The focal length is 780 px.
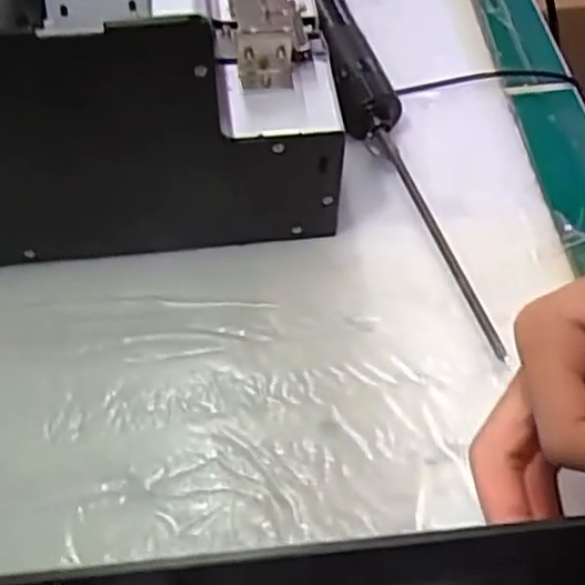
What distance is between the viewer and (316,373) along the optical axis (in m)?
0.358

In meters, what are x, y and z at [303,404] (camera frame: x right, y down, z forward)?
(0.005, 0.050, 0.348)

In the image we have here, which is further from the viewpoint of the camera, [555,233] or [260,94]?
[555,233]

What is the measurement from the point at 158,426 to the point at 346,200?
0.153 m

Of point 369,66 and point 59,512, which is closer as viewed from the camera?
point 59,512

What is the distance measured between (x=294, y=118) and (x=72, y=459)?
0.178 metres

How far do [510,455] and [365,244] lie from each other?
0.157 meters

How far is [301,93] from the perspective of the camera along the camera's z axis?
0.353 meters

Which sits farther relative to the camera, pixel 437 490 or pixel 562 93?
pixel 562 93

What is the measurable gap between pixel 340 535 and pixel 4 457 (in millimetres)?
148

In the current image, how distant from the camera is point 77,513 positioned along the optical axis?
31.8 cm

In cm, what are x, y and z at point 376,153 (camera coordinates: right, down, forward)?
(4.5, -7.4, 41.2)

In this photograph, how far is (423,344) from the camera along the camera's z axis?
36.6 centimetres

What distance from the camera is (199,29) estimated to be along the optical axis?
0.288 m

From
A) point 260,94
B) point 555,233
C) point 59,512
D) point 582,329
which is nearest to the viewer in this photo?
point 582,329

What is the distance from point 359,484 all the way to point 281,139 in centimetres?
15.3

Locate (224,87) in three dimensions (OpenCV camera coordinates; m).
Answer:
(-0.032, -0.096, 0.360)

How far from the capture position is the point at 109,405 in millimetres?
347

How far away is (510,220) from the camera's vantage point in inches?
16.11

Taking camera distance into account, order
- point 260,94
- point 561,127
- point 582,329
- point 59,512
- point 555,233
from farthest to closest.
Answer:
1. point 561,127
2. point 555,233
3. point 260,94
4. point 59,512
5. point 582,329

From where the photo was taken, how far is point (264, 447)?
0.337 meters

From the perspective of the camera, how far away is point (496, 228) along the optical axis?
1.328 ft

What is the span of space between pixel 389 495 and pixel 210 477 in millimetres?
75
